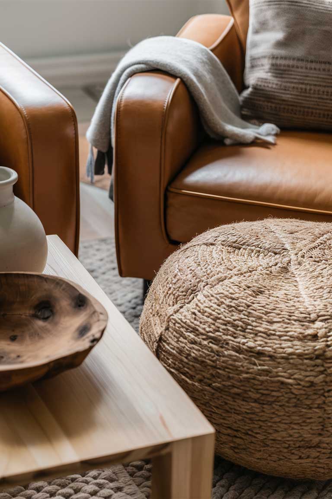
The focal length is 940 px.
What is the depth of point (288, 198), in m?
2.352
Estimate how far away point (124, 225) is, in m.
2.495
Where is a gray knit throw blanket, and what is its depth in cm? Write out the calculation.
Location: (197, 82)
Edges: (100, 99), (273, 124)
Size in the image = √((273 - 100)² + (124 - 99)²) = 175 px
Real size ≈ 47.9 cm
Distance from the camera = focal length · real size / size in the image = 940 · 47.9 / 175 = 257.3 cm
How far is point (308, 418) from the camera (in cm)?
188.4
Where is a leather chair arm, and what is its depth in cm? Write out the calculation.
Location: (158, 148)
Edges: (120, 272), (199, 17)
Size in the image = √((199 - 120)² + (272 - 17)²) = 267 px
Real size ≈ 69.1 cm
Distance from the camera = focal length · real size / size in the image = 940 · 69.1 / 267 = 243.3 cm
